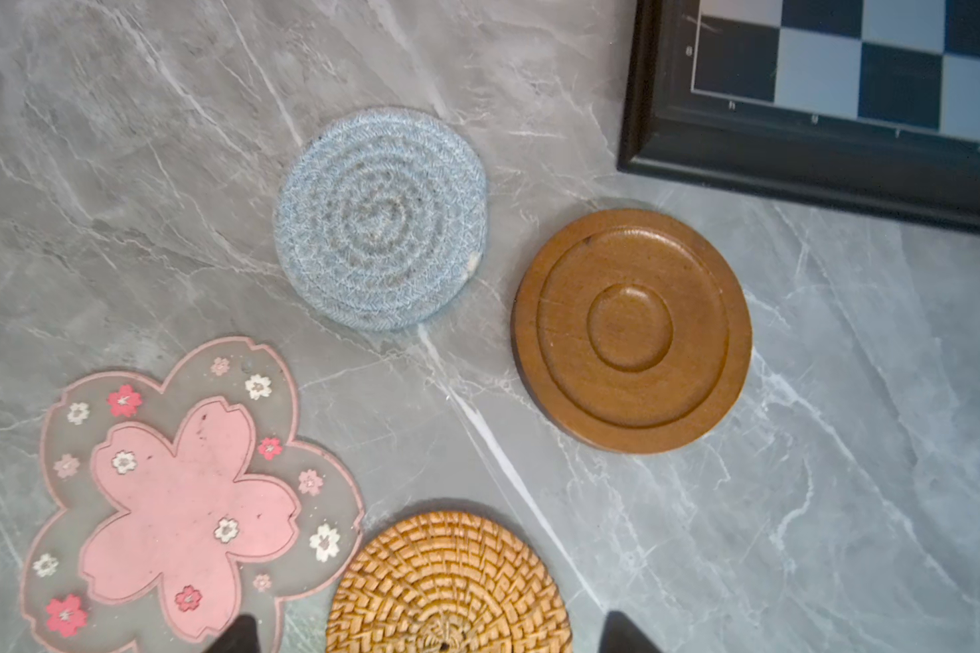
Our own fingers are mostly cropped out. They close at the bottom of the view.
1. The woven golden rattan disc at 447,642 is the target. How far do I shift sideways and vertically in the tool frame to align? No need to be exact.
right: 0.01 meters, then down: 0.09 meters
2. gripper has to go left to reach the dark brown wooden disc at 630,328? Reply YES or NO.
NO
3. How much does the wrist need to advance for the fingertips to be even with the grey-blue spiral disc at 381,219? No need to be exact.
approximately 0.17 meters
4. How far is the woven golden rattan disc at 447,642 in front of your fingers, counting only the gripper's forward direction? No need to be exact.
approximately 0.07 meters
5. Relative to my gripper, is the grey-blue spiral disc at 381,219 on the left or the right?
left
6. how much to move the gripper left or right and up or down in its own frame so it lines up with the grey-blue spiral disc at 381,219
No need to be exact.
left: 0.02 meters, then up: 0.06 meters
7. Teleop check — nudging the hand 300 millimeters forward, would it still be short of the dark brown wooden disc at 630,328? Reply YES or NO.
NO
